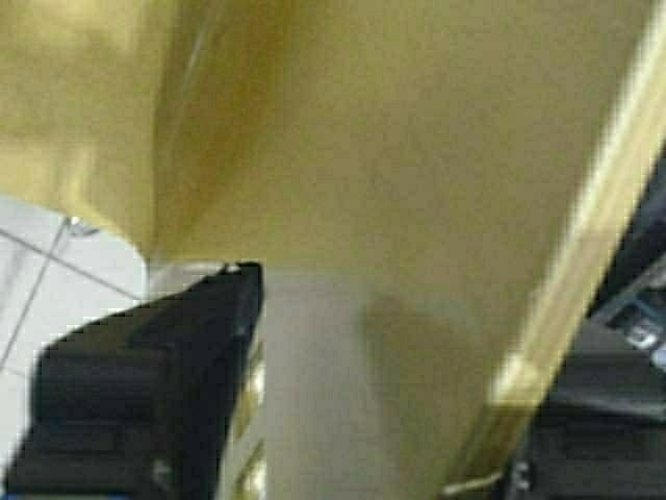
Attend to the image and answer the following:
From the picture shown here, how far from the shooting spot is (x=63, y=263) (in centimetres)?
103.5

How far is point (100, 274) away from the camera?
3.429ft

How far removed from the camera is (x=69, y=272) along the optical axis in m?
1.045

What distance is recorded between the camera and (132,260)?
1025mm

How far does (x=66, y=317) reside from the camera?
1096 millimetres

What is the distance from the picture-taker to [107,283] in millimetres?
1055
